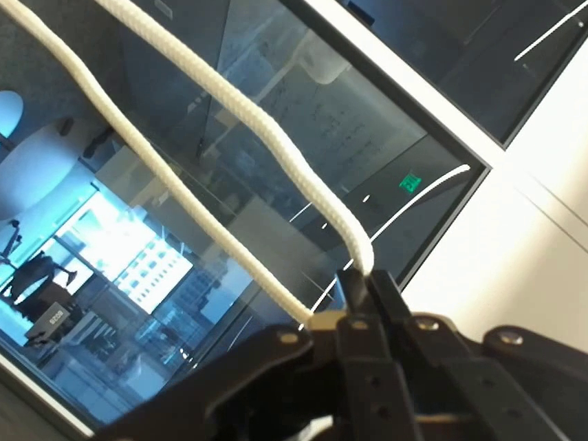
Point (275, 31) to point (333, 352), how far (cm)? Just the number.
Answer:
322.5
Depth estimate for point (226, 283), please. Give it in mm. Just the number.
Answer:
4708
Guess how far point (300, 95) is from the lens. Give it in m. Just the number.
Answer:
3.330
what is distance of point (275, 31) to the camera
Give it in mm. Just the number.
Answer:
3118
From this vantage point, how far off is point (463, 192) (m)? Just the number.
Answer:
2.395
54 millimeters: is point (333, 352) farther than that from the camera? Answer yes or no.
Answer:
yes
